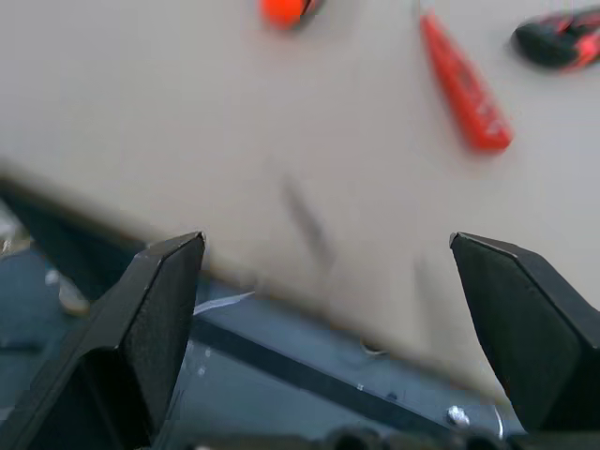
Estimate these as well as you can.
distance camera to the spot at pixel (543, 314) (millimetres) = 66
the spot at pixel (388, 341) observed depth (millimetres) = 116
straight-line distance the spot at pixel (132, 416) to the spot at pixel (333, 325) (millimetres) = 67
d_depth(the spot at pixel (333, 325), the spot at pixel (497, 339)) (millimetres) = 37
